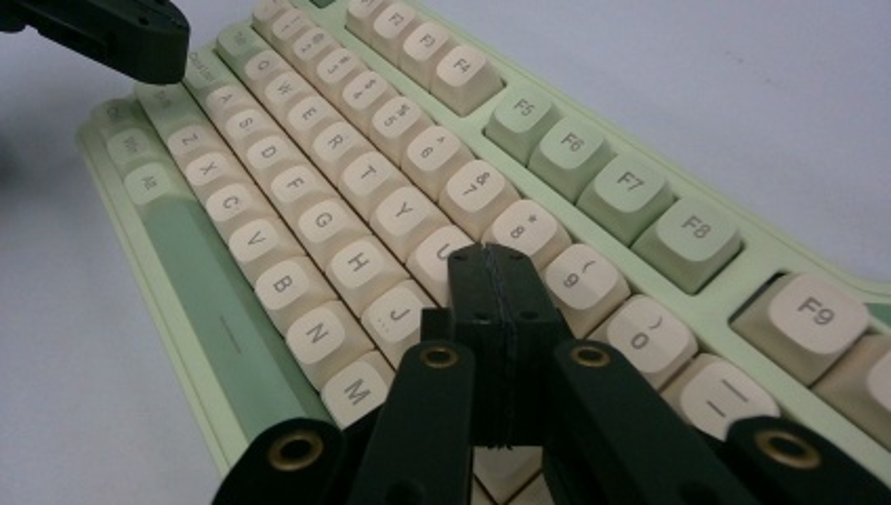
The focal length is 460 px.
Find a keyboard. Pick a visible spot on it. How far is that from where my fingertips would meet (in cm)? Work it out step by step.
Where the fingertips would meet: pixel (480, 278), depth ≈ 11.2 cm
Keyboard: pixel (354, 146), depth ≈ 14.5 cm
Ahead = object depth − fingertip depth = 14.5 − 11.2 = 3.3 cm
Right of the fingertips ≈ -3.7 cm
Down from the fingertips ≈ -4.0 cm
Distance = √(ahead² + right² + down²) = √(3.3² + (-3.7)² + (-4.0)²) = 6.4 cm
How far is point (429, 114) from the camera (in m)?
0.150
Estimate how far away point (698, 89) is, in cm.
17.8
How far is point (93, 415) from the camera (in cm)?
14.4
